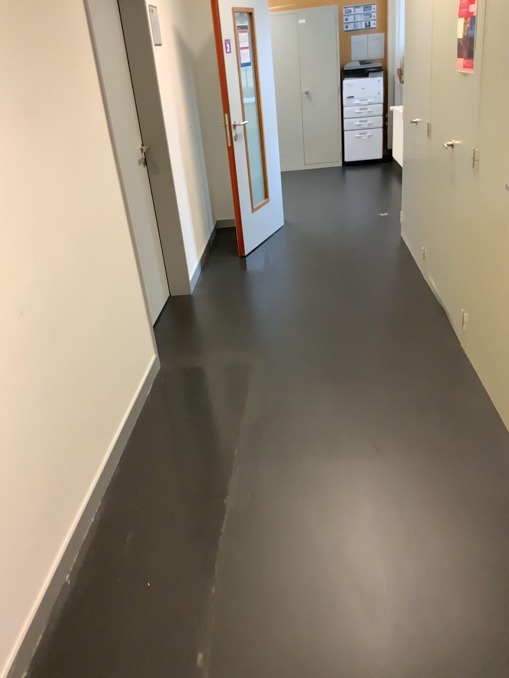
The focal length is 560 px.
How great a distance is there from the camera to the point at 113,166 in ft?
8.67

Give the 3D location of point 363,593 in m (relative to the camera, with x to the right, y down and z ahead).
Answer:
(0.33, 0.79, 1.69)

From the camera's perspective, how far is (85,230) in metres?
2.19

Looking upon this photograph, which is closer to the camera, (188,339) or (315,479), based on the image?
(315,479)

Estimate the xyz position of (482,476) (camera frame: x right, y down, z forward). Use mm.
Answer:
(843, 534, 2072)

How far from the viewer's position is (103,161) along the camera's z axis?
2461mm

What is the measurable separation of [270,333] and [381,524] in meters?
1.57

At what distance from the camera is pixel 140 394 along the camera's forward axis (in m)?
2.80

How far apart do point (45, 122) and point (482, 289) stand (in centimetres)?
189

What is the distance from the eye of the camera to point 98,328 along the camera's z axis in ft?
7.45

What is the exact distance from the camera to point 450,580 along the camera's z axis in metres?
1.70

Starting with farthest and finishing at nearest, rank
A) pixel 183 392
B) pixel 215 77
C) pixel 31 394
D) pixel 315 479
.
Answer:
pixel 215 77 > pixel 183 392 > pixel 315 479 > pixel 31 394

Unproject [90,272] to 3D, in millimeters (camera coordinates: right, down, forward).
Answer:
(-642, -232, 2217)

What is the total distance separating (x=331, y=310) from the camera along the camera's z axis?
3.51 m

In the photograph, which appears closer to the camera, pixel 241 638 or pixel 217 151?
pixel 241 638

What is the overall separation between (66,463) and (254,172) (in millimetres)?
3343

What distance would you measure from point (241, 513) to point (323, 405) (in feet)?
2.45

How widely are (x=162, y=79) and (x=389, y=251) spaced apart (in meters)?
2.07

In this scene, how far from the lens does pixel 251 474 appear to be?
223cm

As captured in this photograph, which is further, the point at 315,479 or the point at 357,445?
the point at 357,445

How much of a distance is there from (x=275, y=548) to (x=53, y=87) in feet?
5.76

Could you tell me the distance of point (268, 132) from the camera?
481 cm

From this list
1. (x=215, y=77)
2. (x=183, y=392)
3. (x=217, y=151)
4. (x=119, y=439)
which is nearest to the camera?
(x=119, y=439)
